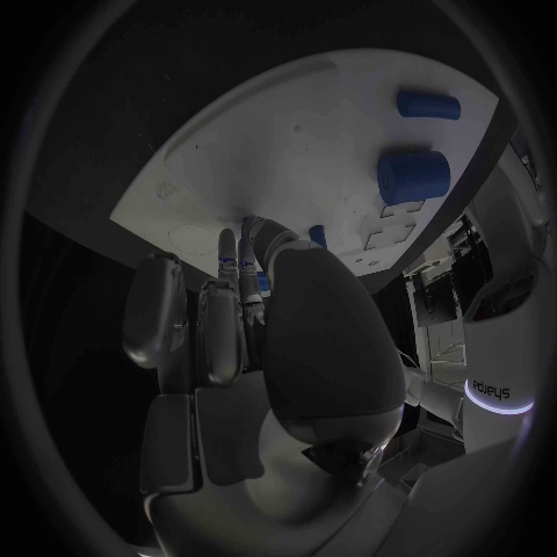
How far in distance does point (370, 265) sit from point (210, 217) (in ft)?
1.00

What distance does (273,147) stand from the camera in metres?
0.08

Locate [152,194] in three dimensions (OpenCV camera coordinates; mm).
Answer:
(-107, -59, 104)

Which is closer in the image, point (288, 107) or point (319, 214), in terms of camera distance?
point (288, 107)

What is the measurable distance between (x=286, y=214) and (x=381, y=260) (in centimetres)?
25.8

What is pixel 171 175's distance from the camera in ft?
0.32

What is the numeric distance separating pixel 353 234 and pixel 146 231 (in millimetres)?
265

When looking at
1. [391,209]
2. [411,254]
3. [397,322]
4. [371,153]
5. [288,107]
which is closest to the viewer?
[288,107]

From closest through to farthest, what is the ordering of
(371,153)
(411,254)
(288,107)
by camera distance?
(288,107), (371,153), (411,254)

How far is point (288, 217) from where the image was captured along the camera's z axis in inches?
5.50

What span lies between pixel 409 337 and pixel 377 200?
1.58 metres

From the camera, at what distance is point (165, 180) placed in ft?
0.32

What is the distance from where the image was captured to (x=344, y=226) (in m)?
0.18

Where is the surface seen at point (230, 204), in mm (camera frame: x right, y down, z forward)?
(-36, -47, 117)

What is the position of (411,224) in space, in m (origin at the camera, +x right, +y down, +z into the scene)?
(0.172, -0.054, 0.148)

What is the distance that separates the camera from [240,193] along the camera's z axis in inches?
4.28

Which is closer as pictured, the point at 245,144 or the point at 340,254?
the point at 245,144

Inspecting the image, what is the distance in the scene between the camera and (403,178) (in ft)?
0.27

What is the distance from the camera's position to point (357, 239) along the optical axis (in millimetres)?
212

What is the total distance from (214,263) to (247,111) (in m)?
0.20

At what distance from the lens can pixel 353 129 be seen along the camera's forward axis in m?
0.08

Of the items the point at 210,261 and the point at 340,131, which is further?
the point at 210,261

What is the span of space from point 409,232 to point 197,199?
24.3 cm
